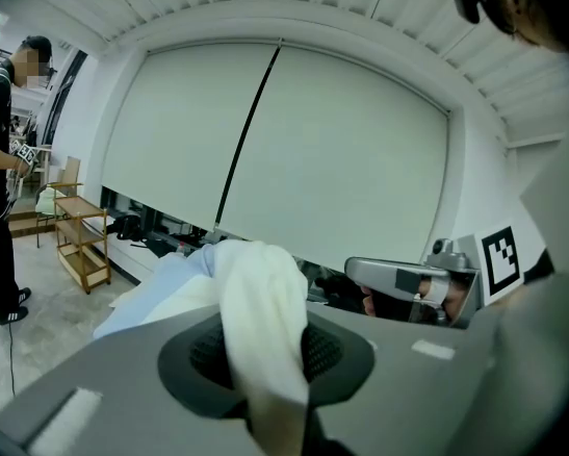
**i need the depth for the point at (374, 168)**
about 110.6 centimeters

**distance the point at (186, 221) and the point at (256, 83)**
about 129.8 centimeters

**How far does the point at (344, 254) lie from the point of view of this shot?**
about 119.4 centimeters

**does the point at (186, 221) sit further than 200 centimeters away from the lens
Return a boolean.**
false

